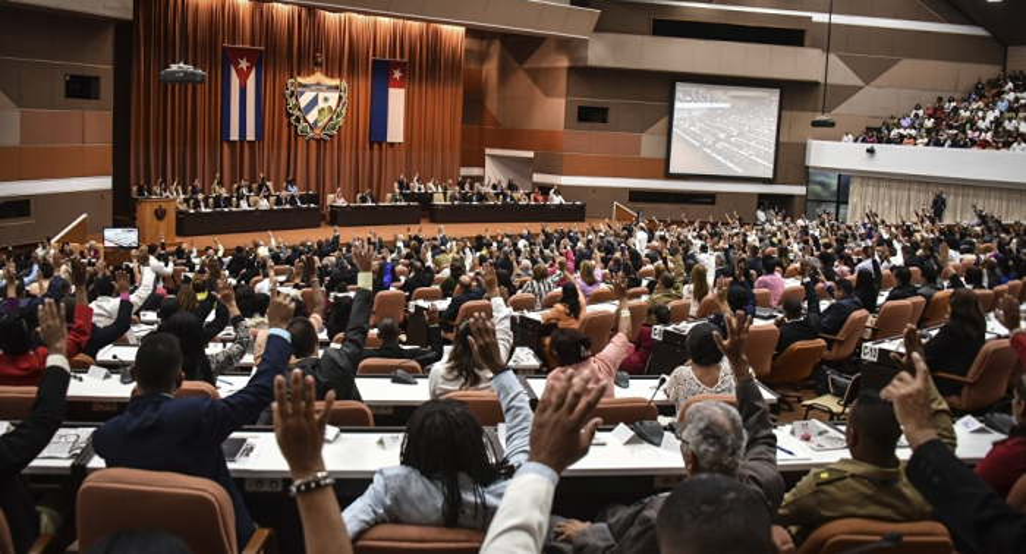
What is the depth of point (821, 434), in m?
4.863
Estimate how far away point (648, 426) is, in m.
4.734
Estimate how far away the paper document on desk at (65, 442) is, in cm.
428.1
